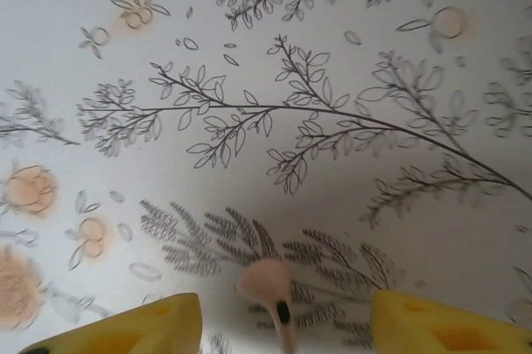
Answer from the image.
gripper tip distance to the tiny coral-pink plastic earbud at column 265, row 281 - 0.6in.
